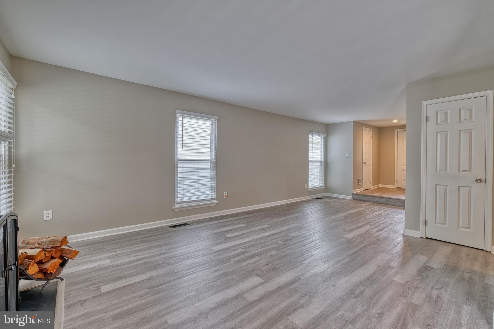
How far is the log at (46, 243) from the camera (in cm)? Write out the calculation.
Edges: (19, 244), (68, 242)
Real span ≈ 45.6 cm
Apparent span = sqrt((68 - 19)^2 + (244 - 242)^2) = 49 px
Focal length ≈ 210 px
Depth = focal length * real span / apparent span = 210 * 45.6 / 49 = 195.4 cm
